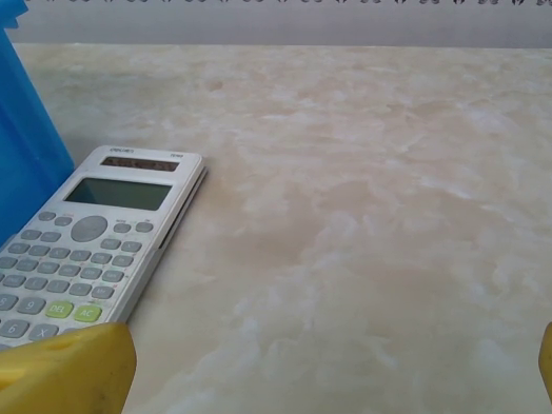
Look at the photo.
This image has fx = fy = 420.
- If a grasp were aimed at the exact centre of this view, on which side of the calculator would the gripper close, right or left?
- Right
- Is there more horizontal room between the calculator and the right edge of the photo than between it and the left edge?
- Yes
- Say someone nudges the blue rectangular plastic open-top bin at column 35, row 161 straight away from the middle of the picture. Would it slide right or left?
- Left
